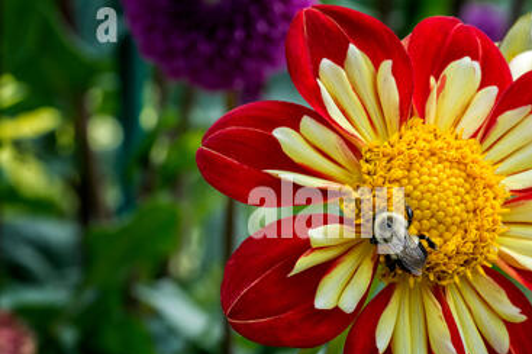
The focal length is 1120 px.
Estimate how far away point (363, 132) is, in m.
0.214
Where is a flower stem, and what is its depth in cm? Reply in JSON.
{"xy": [226, 328], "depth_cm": 27.1}
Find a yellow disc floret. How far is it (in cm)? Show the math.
Pixel: (442, 195)
Edge pixels: (400, 131), (486, 263)
Span in the image = sqrt((486 - 400)^2 + (263 - 131)^2) = 158 px
Physical span: about 3.0 cm
Depth = focal length * physical span / span in the image = 1120 * 3.0 / 158 = 21.3 cm
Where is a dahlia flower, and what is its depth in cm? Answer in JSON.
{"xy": [452, 215], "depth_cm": 21.1}
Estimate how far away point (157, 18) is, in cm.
26.4
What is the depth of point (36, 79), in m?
0.348
